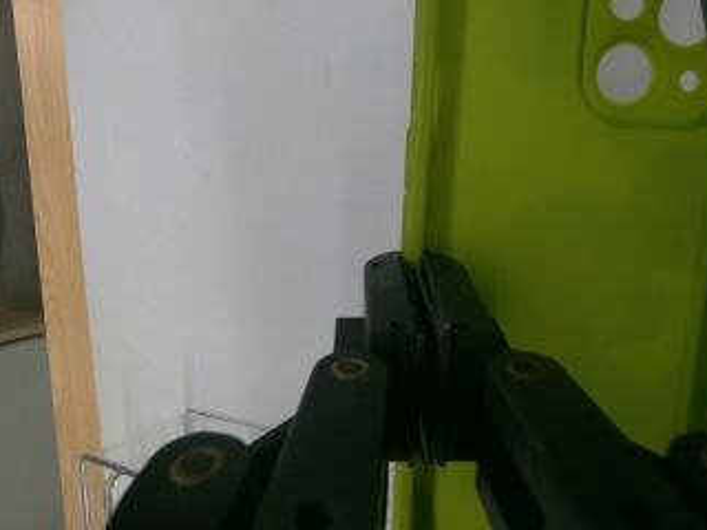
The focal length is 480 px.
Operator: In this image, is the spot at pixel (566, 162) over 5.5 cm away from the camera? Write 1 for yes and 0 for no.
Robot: 1
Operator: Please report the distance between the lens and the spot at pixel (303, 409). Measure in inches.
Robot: 2.5 in
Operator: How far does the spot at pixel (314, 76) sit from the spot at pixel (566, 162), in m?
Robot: 0.165 m
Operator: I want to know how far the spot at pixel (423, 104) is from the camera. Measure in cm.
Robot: 10.5 cm
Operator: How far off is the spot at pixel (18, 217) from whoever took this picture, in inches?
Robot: 58.8 in
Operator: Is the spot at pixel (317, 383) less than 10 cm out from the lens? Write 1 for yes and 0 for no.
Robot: 1
